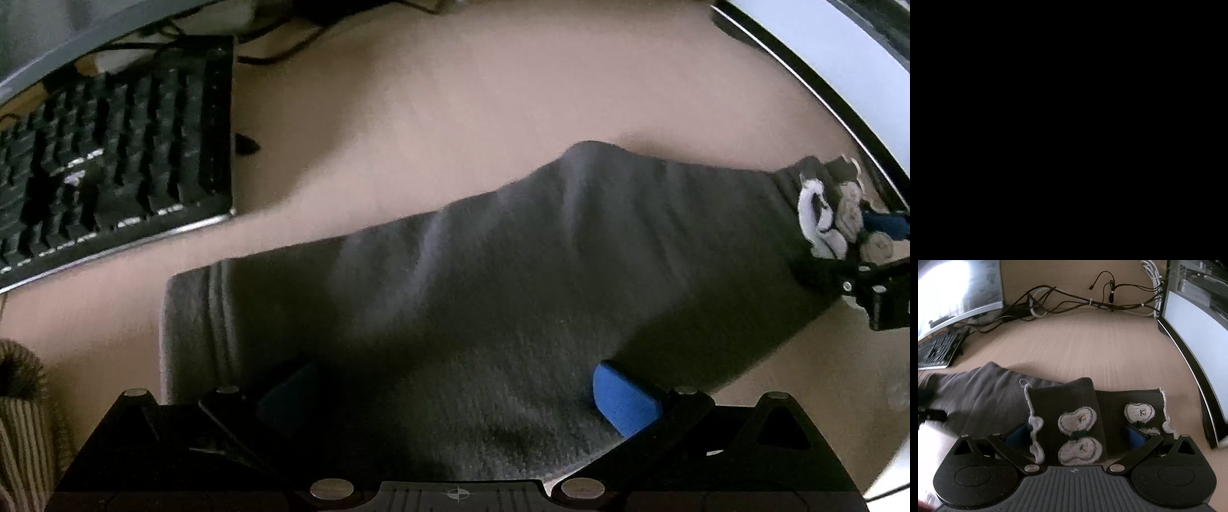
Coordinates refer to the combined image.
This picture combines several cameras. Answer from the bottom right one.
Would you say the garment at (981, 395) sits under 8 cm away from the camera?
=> No
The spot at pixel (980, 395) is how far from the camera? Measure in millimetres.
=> The depth is 179 mm.
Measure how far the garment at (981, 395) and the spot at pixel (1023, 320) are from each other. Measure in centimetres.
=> It comes to 30.2 cm.
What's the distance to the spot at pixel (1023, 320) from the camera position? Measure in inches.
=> The depth is 15.2 in.
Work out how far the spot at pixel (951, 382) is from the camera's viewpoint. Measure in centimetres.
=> It's 20.6 cm away.
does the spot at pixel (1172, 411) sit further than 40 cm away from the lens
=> No
